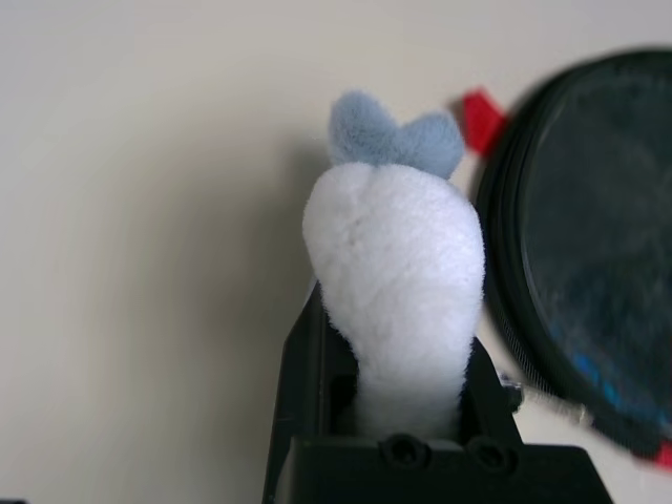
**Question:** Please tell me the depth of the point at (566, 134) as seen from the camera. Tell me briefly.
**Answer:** Relative to the camera, the point at (566, 134) sits at a depth of 0.191m.

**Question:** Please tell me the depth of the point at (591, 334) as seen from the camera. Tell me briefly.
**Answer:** Relative to the camera, the point at (591, 334) sits at a depth of 0.176m.

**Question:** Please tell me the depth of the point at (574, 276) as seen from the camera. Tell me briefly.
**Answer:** Relative to the camera, the point at (574, 276) sits at a depth of 0.180m.

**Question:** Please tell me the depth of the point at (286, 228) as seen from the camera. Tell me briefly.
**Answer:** Relative to the camera, the point at (286, 228) sits at a depth of 0.175m.

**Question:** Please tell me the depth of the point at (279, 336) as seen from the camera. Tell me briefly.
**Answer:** Relative to the camera, the point at (279, 336) sits at a depth of 0.167m.

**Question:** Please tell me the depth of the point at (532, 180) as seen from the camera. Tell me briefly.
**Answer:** Relative to the camera, the point at (532, 180) sits at a depth of 0.183m.

